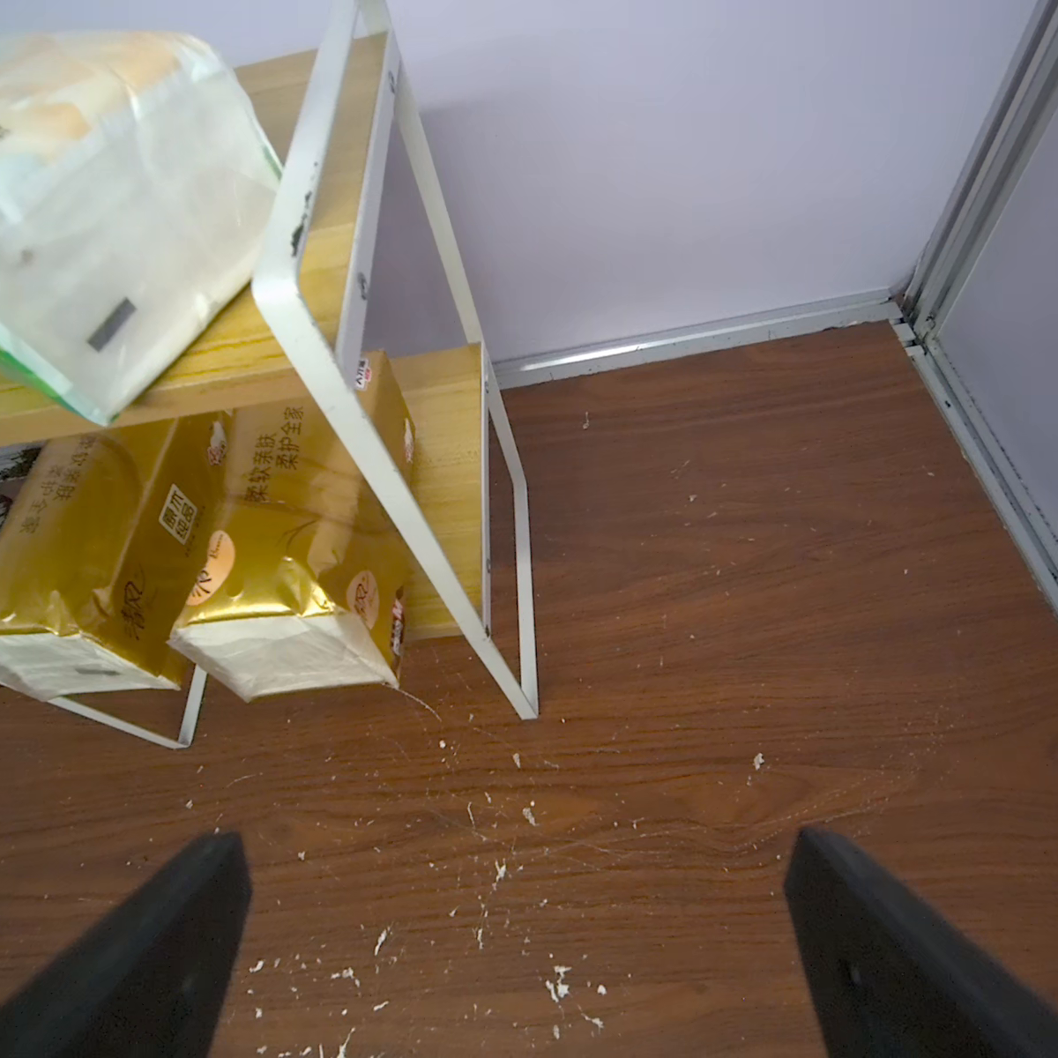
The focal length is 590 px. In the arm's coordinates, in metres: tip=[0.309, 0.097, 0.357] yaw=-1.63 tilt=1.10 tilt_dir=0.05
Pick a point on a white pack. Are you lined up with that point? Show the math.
White pack: pixel (34, 185)
Where the gripper would land if it went straight down: (603, 960)
Gap right in the picture ~ -0.092 m
Gap up in the picture ~ 0.118 m
Picture right, in the arm's axes = (cos(yaw), sin(yaw)) = (cos(-1.63), sin(-1.63)) = (-0.059, -0.998)
Picture up, in the arm's axes = (-sin(yaw), cos(yaw)) = (0.998, -0.059)
Move = gap right * picture right + gap up * picture up = -0.092 * (-0.059, -0.998) + 0.118 * (0.998, -0.059) = (0.123, 0.085) m
New position = tip + move = (0.309, 0.097) + (0.123, 0.085) = (0.432, 0.182) m
Length of the move = sqrt(0.123**2 + 0.085**2) = 0.150 m
Lined up (within 0.02 m)? 0.150 >= 0.02, so no
